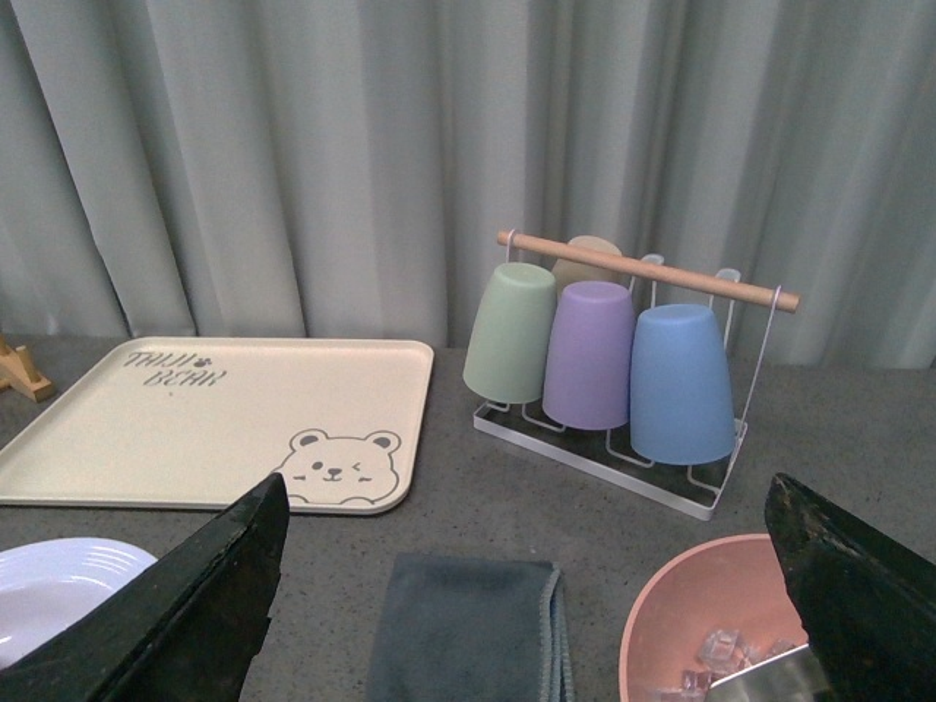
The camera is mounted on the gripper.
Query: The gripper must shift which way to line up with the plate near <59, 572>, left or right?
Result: Hmm, left.
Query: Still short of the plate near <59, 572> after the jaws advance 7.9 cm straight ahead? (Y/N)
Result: Y
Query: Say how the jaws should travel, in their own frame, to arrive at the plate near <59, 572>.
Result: It's 28.4 cm to the left, 25.0 cm down and 18.7 cm forward in the gripper's frame.
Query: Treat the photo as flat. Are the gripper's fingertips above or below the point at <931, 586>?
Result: In the photo, the gripper's fingertips are above the point at <931, 586>.
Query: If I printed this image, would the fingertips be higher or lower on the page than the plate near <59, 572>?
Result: In the image, the fingertips appear higher than the plate near <59, 572>.
